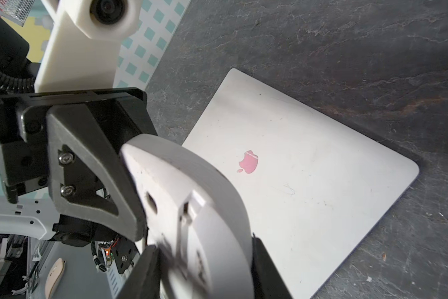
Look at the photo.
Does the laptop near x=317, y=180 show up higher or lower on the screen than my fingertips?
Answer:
Higher.
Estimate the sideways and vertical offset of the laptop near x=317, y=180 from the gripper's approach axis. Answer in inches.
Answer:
5.7in right; 3.2in down.
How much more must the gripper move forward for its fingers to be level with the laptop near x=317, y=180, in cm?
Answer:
16.2cm.
